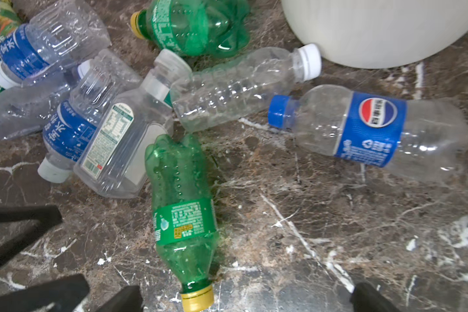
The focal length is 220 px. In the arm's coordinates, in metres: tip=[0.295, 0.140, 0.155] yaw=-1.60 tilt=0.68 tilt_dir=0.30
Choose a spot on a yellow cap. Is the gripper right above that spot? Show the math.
Yellow cap: at (198, 300)
Spot straight below the gripper: (278, 245)
Error right in the image ≈ -0.071 m
Error up in the image ≈ -0.042 m
Image right, in the arm's axes = (cos(yaw), sin(yaw)) = (cos(-1.60), sin(-1.60)) = (-0.029, -1.000)
Image up, in the arm's axes = (-sin(yaw), cos(yaw)) = (1.000, -0.029)
Move = error right * image right + error up * image up = -0.071 * (-0.029, -1.000) + (-0.042) * (1.000, -0.029) = (-0.040, 0.072) m
Goal = tip + move = (0.295, 0.140) + (-0.040, 0.072) = (0.255, 0.212) m
Length of the move = sqrt((-0.040)^2 + 0.072^2) = 0.082 m
Lined up (within 0.02 m)? 0.082 >= 0.02, so no
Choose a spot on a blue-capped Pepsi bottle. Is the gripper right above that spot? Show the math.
Blue-capped Pepsi bottle: at (371, 130)
Spot straight below the gripper: (278, 245)
Error right in the image ≈ 0.081 m
Error up in the image ≈ 0.093 m
Image right, in the arm's axes = (cos(yaw), sin(yaw)) = (cos(-1.60), sin(-1.60)) = (-0.029, -1.000)
Image up, in the arm's axes = (-sin(yaw), cos(yaw)) = (1.000, -0.029)
Move = error right * image right + error up * image up = 0.081 * (-0.029, -1.000) + 0.093 * (1.000, -0.029) = (0.091, -0.084) m
Goal = tip + move = (0.295, 0.140) + (0.091, -0.084) = (0.386, 0.056) m
Length of the move = sqrt(0.091^2 + (-0.084)^2) = 0.124 m
Lined up (within 0.02 m)? 0.124 >= 0.02, so no
